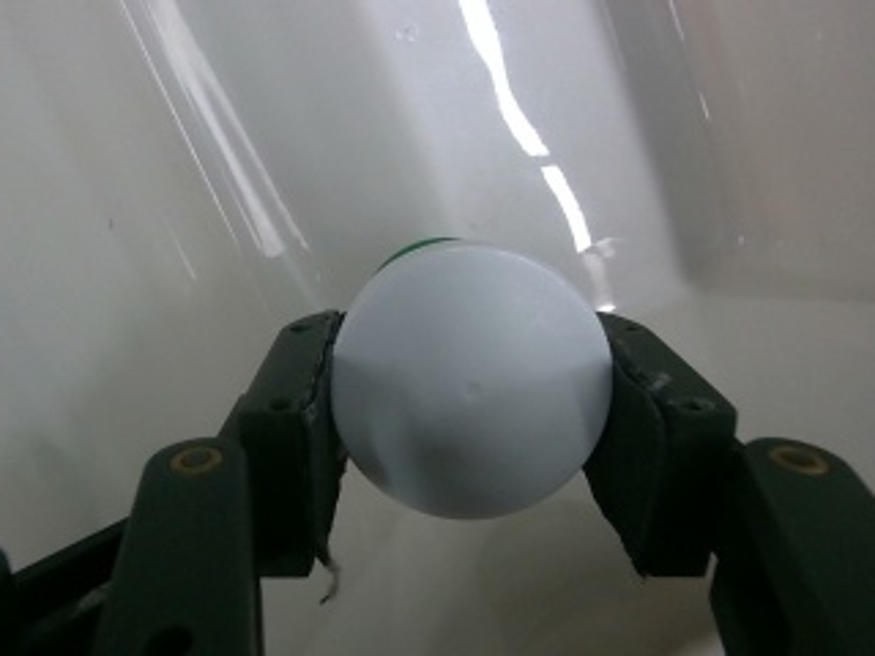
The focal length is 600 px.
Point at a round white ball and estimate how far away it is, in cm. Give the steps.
Location: (471, 351)
Edges: (338, 343), (603, 422)
Size in pixels = sqrt((603 - 338)^2 + (422 - 343)^2) = 277 px
True size: about 3.9 cm
Depth = focal length * true size / size in pixels = 600 * 3.9 / 277 = 8.4 cm
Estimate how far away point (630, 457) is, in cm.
7.9
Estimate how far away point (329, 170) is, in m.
0.181
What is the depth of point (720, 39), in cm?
17.2
